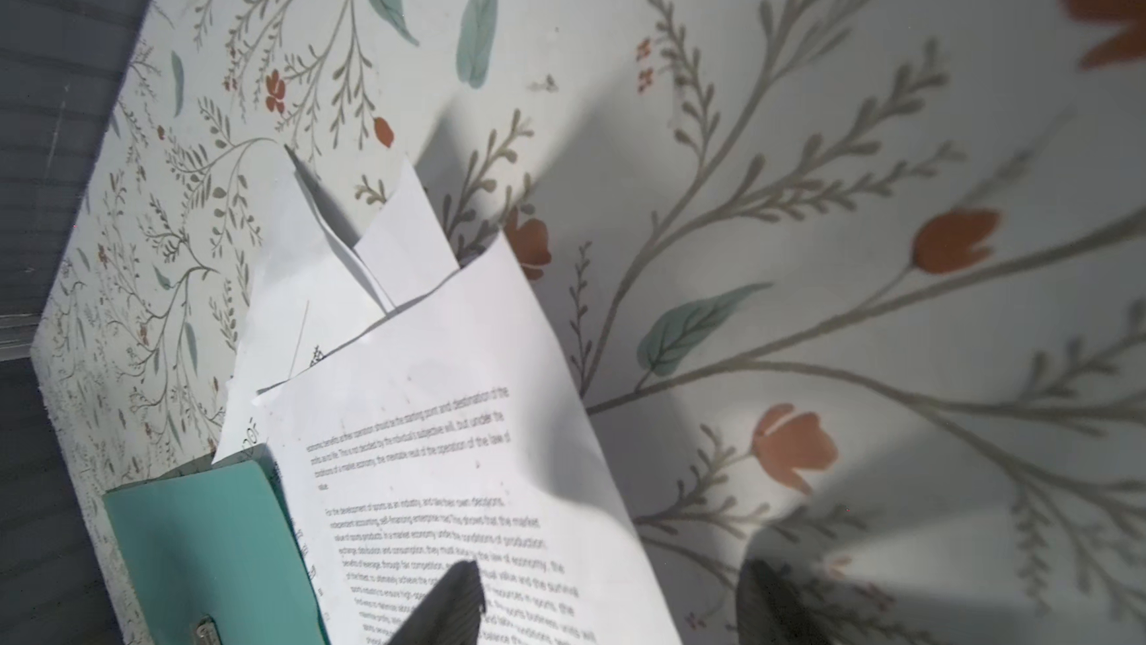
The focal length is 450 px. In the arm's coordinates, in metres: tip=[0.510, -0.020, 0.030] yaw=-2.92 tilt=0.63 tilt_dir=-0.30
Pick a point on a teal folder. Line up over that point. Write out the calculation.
Teal folder: pixel (203, 533)
Going straight down, the gripper lands at: (640, 545)
Error right in the picture ≈ -0.337 m
Error up in the picture ≈ -0.115 m (measured parallel to the ground, though from here the point appears above the landing spot)
Picture right, in the arm's axes = (cos(yaw), sin(yaw)) = (cos(-2.92), sin(-2.92)) = (-0.976, -0.220)
Picture up, in the arm's axes = (-sin(yaw), cos(yaw)) = (0.220, -0.976)
Move = error right × picture right + error up × picture up = -0.337 × (-0.976, -0.220) + (-0.115) × (0.220, -0.976) = (0.304, 0.186) m
Target = tip + move = (0.510, -0.020) + (0.304, 0.186) = (0.814, 0.166) m
Length of the move = √(0.304² + 0.186²) = 0.356 m
Lined up before moving (within 0.02 m)? 0.356 ≥ 0.02, so no
